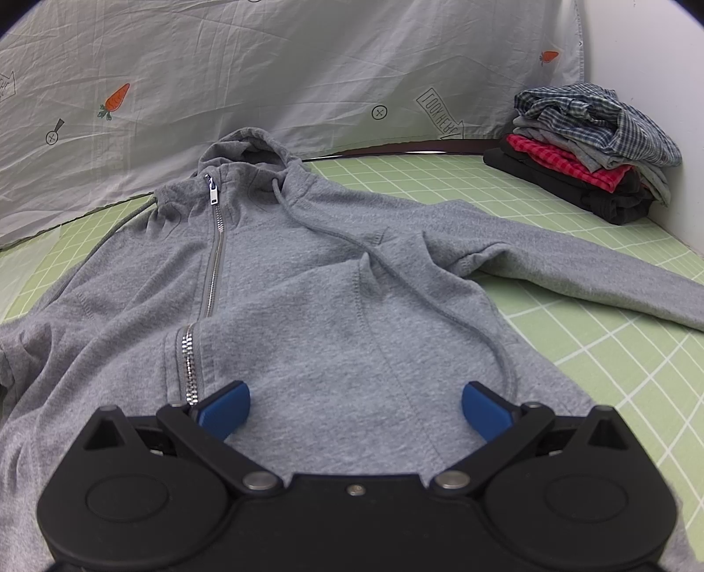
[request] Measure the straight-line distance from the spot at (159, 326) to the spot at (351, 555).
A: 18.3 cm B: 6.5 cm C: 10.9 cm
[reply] A
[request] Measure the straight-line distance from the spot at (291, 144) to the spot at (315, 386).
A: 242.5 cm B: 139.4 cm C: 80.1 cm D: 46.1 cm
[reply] D
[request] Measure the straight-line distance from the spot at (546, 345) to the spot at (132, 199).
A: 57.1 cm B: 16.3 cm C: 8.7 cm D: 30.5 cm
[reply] A
